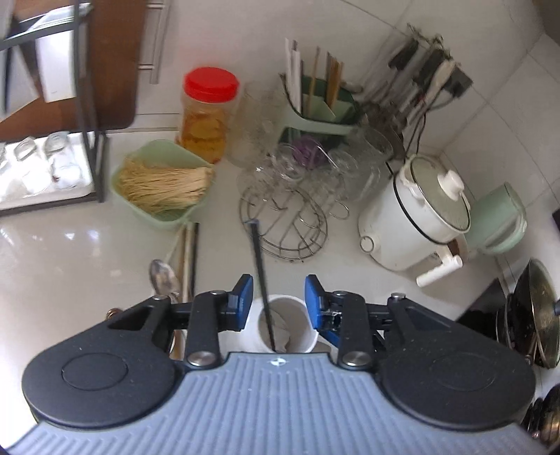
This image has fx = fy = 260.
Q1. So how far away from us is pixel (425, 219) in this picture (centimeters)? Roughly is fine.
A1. 38 cm.

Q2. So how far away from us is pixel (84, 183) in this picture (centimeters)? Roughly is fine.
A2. 34 cm.

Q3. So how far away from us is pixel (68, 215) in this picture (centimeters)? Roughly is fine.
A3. 32 cm.

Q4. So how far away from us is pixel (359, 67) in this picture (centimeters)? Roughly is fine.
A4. 49 cm.

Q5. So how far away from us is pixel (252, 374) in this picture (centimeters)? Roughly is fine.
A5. 5 cm.

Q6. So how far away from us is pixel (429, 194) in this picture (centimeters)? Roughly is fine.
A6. 38 cm.

